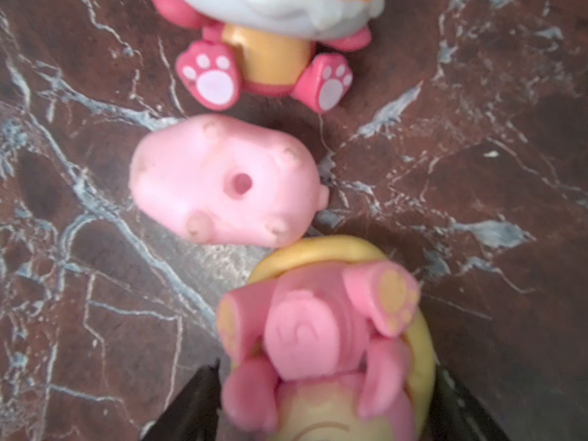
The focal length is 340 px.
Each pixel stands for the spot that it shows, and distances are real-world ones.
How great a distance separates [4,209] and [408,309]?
0.467 feet

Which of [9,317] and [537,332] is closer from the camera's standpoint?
[537,332]

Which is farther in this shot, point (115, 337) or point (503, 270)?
point (115, 337)

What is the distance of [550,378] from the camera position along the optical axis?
9.5cm

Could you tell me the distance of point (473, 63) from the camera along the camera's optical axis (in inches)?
3.62

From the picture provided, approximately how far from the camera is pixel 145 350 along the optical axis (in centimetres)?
12.4

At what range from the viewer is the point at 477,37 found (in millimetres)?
91

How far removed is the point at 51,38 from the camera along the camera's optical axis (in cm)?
12.3

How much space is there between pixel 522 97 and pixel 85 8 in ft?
0.47

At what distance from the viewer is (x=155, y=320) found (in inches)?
4.81

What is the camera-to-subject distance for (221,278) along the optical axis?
0.379 feet

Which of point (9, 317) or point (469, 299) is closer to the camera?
point (469, 299)

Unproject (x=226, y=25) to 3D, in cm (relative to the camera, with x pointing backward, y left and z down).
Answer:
(-7.9, 1.6, -4.3)

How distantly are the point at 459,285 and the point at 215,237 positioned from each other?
6.9 centimetres

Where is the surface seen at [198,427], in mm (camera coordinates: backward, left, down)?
(-89, 22, 45)

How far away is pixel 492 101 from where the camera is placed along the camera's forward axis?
92 millimetres

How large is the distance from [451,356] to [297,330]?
0.175 ft

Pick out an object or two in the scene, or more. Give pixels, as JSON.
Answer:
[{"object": "ring bear", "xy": [317, 336]}]
